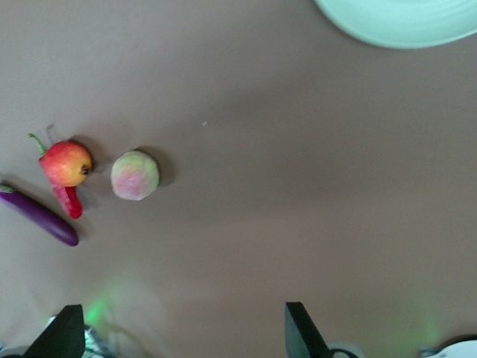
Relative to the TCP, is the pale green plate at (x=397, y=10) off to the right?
Yes.
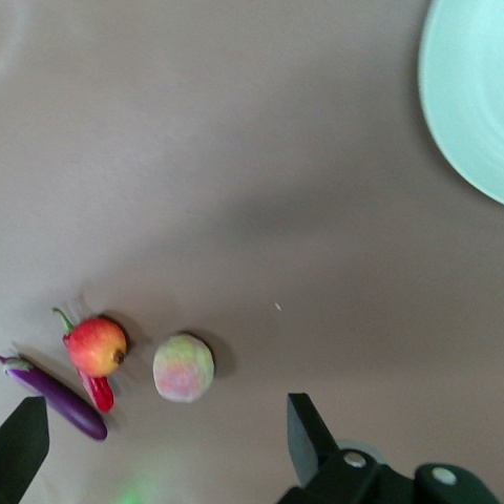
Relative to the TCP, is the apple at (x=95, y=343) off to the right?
No.
